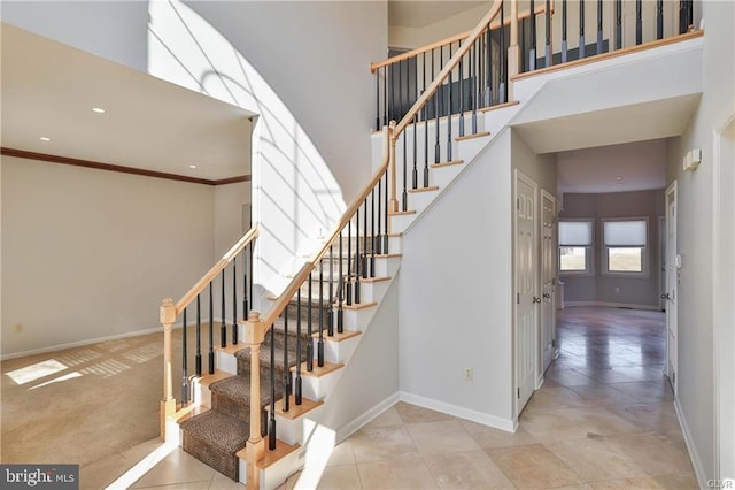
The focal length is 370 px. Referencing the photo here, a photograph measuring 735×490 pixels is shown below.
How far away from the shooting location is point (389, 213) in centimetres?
340

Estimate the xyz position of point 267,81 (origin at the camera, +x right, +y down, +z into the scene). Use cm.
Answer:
(-94, -153, 345)

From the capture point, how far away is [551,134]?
303 cm

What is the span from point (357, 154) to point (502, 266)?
2.44 meters

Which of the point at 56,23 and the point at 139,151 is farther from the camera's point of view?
the point at 139,151

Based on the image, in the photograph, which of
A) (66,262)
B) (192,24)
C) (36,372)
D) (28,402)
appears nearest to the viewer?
(192,24)

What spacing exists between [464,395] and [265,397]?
161cm

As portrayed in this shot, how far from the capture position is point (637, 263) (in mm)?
8859

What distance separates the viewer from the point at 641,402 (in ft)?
11.1

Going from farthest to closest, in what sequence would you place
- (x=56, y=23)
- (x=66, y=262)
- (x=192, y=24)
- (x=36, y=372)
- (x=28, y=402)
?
(x=66, y=262) → (x=36, y=372) → (x=28, y=402) → (x=192, y=24) → (x=56, y=23)

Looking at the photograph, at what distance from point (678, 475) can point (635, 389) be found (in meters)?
1.60

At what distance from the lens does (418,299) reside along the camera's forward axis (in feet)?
10.7

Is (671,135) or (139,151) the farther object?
(139,151)

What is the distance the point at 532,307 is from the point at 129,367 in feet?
15.0

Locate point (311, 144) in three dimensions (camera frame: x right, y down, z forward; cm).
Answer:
(-60, -108, 394)

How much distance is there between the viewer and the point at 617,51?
2.46 meters

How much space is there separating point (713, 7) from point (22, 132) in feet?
19.0

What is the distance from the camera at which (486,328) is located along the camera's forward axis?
2.95 m

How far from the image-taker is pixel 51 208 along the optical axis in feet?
16.2

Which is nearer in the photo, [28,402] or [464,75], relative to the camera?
[28,402]

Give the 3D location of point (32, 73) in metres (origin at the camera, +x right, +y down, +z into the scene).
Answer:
(-2.26, -1.16, 2.48)

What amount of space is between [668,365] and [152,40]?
18.8 ft

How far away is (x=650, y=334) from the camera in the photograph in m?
6.21
